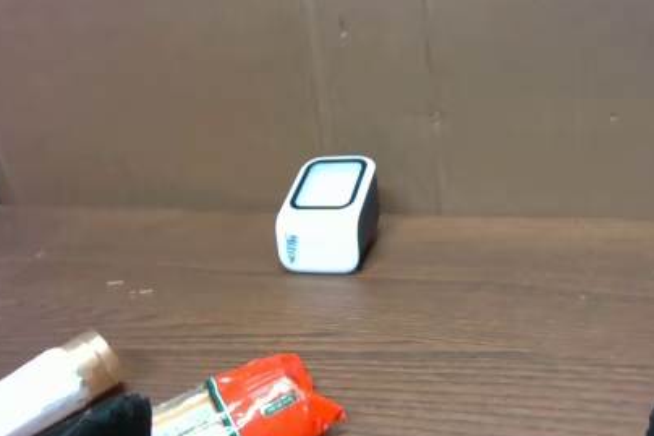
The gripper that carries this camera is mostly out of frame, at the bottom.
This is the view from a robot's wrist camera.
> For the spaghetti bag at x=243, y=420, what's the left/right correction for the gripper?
95 millimetres to the left
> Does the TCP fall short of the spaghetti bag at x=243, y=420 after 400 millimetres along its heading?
No
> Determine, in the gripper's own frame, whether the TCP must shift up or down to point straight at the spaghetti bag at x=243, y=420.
Down
